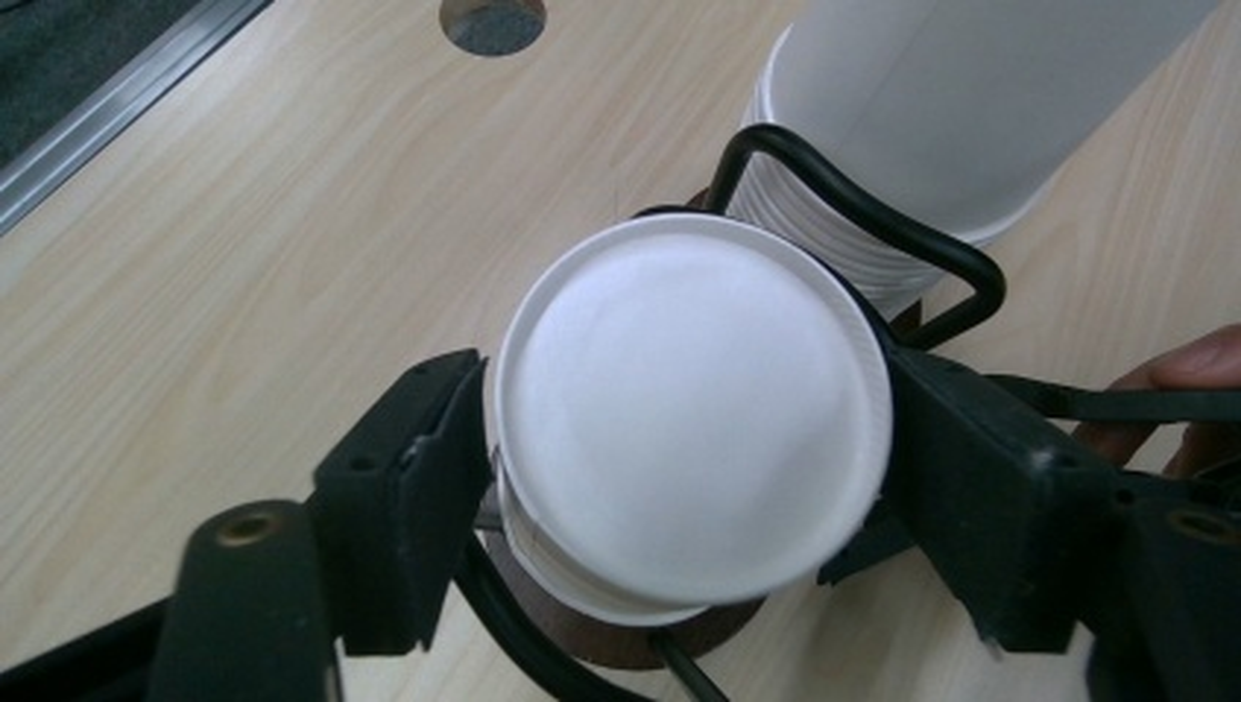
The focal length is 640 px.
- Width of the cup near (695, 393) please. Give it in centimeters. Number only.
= 5.0
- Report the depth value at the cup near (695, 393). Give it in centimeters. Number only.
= 8.1
